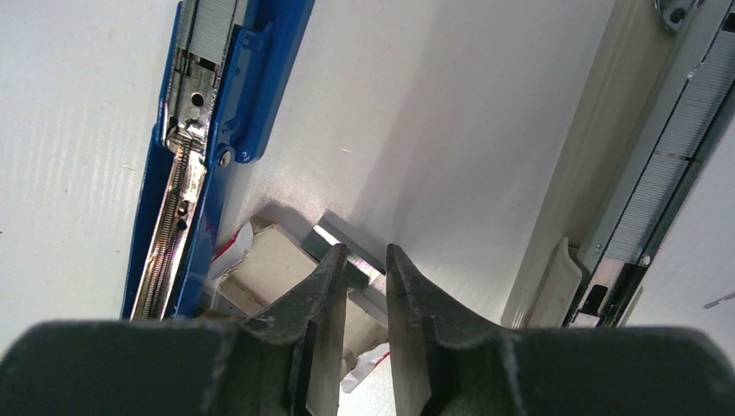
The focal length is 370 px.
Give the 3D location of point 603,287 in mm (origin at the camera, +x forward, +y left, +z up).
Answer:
(118, -74, -25)

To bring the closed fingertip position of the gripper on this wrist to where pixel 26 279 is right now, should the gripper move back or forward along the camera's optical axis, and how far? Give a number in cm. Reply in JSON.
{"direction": "forward", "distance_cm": 3.1}

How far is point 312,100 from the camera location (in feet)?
0.447

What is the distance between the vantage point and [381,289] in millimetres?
157

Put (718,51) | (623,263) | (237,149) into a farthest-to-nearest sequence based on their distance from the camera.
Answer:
(237,149) → (623,263) → (718,51)

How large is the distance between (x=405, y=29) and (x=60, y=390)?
0.126 meters

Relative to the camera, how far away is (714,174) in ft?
0.422

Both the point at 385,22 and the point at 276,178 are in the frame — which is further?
the point at 276,178

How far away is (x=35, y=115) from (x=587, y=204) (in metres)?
0.218

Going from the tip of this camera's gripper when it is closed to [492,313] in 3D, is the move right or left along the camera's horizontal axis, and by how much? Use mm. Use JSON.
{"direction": "right", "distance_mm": 53}

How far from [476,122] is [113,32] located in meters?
0.137

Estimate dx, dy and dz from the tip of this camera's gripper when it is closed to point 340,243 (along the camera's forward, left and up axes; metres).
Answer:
(0.001, 0.010, 0.003)

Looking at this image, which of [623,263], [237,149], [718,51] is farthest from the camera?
[237,149]

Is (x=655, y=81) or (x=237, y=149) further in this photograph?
(x=237, y=149)

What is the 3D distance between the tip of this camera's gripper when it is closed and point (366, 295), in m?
0.022

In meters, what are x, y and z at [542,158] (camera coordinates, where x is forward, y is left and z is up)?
(0.133, -0.062, 0.018)

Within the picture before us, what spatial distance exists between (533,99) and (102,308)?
214 mm

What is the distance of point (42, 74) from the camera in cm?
14.5

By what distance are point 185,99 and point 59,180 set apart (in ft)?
0.307

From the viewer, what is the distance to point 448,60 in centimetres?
12.6

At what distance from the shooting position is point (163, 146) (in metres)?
0.121

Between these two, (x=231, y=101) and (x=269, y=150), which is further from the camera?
(x=269, y=150)

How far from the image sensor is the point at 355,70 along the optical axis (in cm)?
13.1

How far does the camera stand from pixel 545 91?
0.413 feet

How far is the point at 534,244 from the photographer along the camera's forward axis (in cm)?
14.4

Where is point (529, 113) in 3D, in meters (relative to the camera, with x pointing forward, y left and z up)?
(0.129, -0.055, 0.033)

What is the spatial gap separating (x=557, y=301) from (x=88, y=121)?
192 mm
